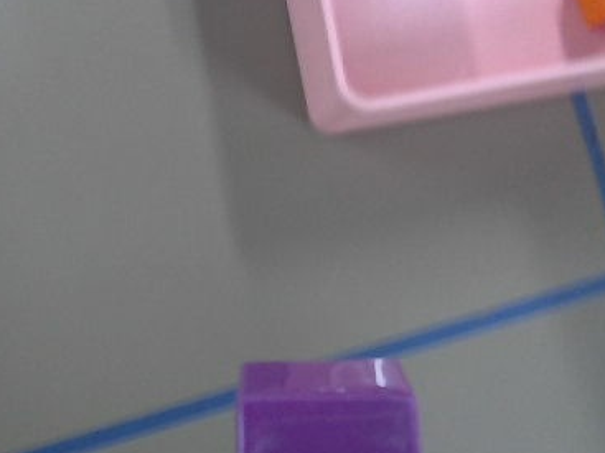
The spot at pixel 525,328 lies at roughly 44.6 centimetres from the camera.
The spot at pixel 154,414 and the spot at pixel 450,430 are 16.5 centimetres apart.
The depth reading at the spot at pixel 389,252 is 43.5 centimetres.
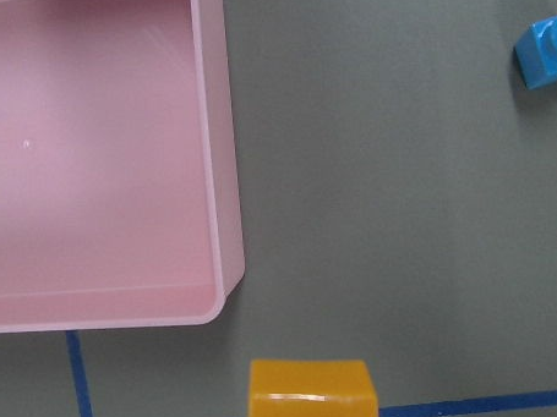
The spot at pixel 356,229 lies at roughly 38.1 centimetres from the camera.
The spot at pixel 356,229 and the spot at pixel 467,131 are 9.5 centimetres apart.
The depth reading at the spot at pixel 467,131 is 37.3 centimetres.
